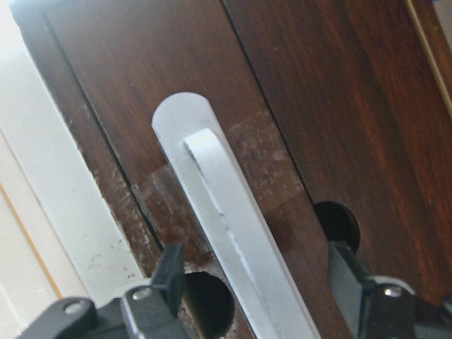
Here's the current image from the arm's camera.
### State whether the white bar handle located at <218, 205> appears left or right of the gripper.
left

